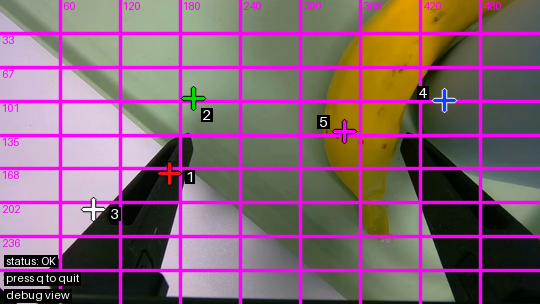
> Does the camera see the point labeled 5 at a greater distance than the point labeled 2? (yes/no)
no
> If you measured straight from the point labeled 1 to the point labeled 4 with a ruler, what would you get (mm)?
The 3D distance between the point labeled 1 and the point labeled 4 comes to 109 mm.
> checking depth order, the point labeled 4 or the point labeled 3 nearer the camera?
Comparing how far the point labeled 4 and the point labeled 3 are from the camera, the nearer is the point labeled 4.
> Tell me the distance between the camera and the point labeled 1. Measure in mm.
The point labeled 1 has a depth from the camera of 94 mm.
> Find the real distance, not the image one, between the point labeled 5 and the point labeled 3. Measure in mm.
The straight-line distance between the point labeled 5 and the point labeled 3 is 152 mm.
